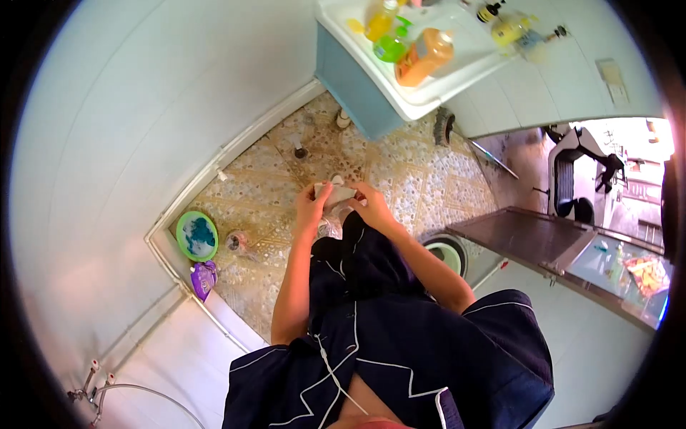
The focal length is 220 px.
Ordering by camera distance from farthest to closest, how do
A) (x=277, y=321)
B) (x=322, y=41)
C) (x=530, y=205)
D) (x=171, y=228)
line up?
1. (x=530, y=205)
2. (x=171, y=228)
3. (x=322, y=41)
4. (x=277, y=321)

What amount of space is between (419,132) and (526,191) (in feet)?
3.962

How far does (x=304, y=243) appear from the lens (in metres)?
0.445

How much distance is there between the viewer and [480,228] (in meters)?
1.462

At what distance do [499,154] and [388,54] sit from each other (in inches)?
55.97

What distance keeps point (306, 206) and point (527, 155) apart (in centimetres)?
206.0

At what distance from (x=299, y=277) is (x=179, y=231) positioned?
4.071ft

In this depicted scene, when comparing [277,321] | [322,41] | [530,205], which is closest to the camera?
[277,321]

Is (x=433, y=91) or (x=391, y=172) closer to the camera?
(x=433, y=91)

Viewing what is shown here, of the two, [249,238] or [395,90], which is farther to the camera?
[249,238]

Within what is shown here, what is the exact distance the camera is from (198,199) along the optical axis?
124.7 centimetres

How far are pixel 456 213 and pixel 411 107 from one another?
1.166 meters

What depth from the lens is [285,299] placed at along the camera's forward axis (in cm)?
40.3

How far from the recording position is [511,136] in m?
1.386

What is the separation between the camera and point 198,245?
1205mm

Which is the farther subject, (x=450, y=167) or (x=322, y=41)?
(x=450, y=167)

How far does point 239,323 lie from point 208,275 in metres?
0.448

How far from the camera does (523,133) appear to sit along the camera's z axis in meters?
1.369

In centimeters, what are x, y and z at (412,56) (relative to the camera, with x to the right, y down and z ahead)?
(16.5, -37.0, 41.4)

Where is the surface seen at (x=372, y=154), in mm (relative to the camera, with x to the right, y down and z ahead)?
(185, -360, 1370)

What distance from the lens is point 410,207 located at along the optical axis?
4.733 ft

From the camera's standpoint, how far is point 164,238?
1078 millimetres

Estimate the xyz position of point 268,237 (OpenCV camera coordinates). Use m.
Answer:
(-0.491, 0.178, 1.359)
